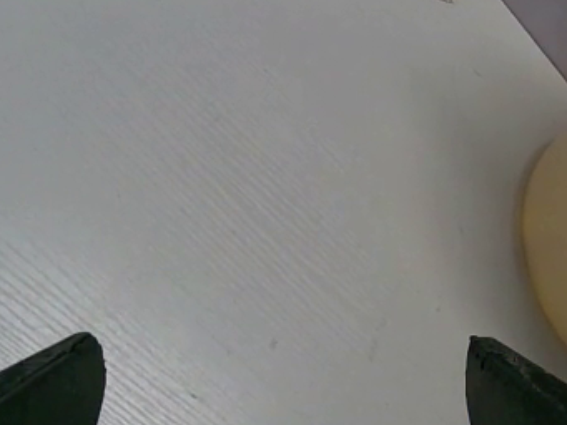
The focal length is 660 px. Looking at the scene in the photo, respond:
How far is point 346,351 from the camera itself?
0.36m

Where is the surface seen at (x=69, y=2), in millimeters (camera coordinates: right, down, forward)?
(-108, -105, 343)

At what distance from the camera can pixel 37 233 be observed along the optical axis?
0.30 meters

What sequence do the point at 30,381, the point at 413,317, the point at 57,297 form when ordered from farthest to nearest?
the point at 413,317, the point at 57,297, the point at 30,381

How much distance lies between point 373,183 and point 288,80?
0.263 ft

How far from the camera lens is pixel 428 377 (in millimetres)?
380

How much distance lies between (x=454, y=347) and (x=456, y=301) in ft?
0.10

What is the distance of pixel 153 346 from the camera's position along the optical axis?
1.009ft

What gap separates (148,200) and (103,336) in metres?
0.07

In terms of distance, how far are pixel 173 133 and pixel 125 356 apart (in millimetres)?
119

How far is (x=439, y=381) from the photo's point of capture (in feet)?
1.26

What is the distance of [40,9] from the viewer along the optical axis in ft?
1.10

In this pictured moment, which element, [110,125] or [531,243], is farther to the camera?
[531,243]

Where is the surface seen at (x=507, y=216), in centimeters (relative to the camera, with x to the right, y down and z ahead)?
(15.8, 0.3, 45.6)

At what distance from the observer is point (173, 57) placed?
36.3cm

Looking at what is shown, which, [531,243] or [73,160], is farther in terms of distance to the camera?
[531,243]

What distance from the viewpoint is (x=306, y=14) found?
16.52 inches

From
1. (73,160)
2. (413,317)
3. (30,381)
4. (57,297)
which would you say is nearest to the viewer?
(30,381)

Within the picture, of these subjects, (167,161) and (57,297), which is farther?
(167,161)

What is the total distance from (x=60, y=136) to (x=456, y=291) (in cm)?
25.1

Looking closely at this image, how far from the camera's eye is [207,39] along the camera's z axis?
377 millimetres

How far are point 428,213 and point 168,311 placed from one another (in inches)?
7.37

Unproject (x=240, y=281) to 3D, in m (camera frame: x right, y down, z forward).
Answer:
(-0.022, 0.036, 0.340)
